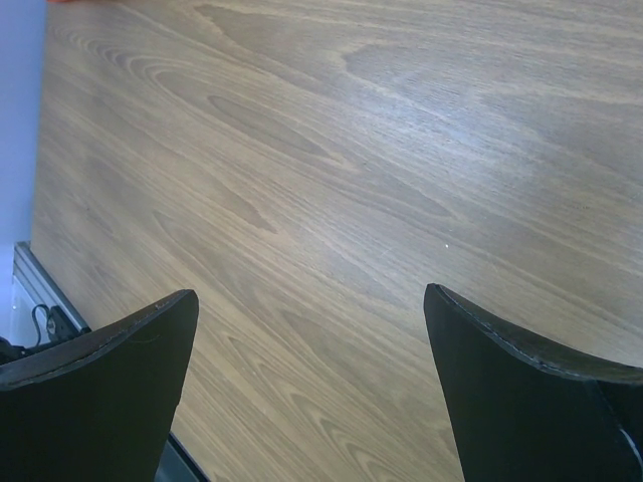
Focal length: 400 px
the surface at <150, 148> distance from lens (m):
0.450
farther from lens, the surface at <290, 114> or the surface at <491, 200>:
surface at <290, 114>
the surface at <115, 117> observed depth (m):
0.489
